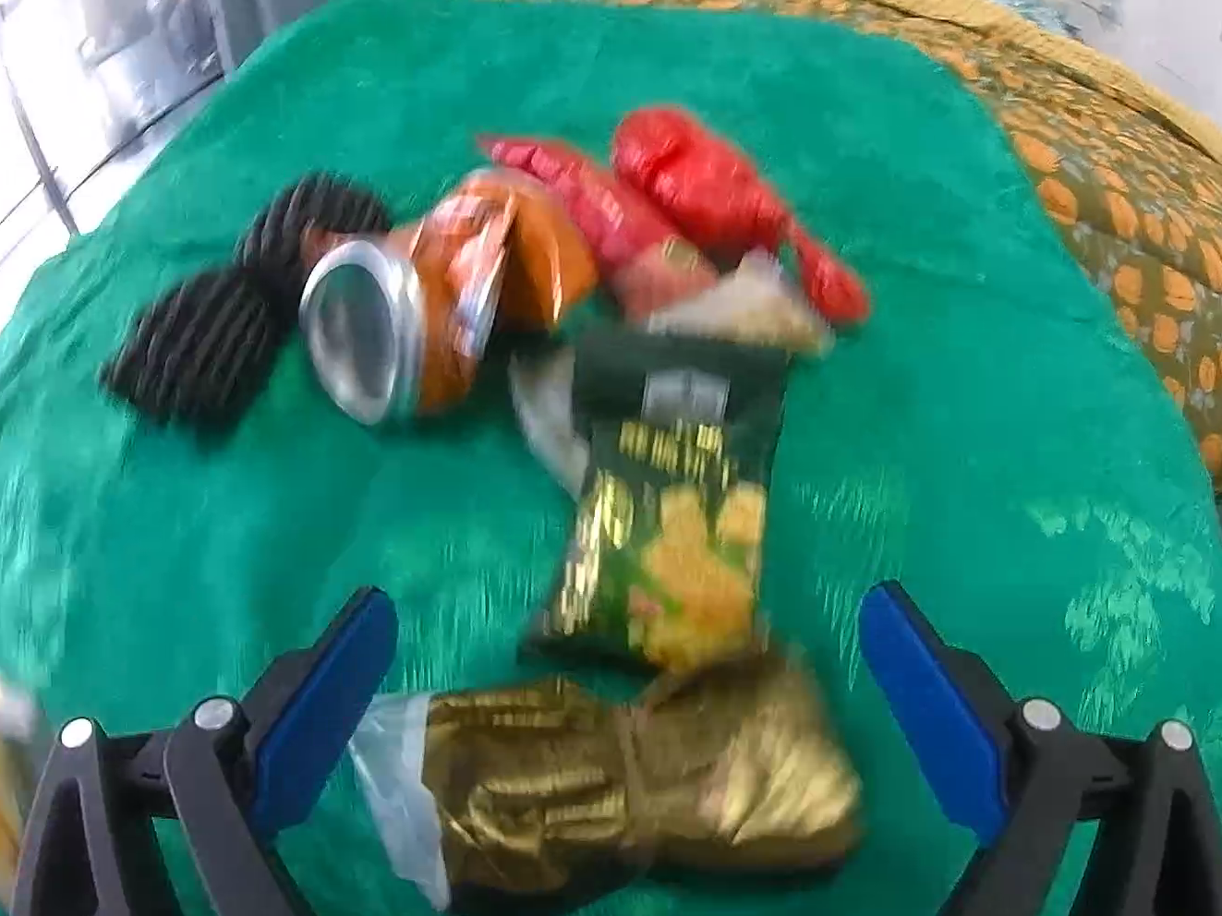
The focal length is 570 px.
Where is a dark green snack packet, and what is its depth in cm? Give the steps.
Location: (682, 419)
Edge pixels: (582, 490), (764, 514)
Apparent span = √((764 − 582)² + (514 − 490)²) = 184 px
Real span ≈ 4.1 cm
Depth = focal length × real span / apparent span = 570 × 4.1 / 184 = 12.7 cm
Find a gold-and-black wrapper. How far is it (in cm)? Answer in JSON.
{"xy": [564, 790], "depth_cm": 7.9}
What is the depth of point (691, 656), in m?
0.107
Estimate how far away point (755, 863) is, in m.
0.078
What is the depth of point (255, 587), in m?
0.124
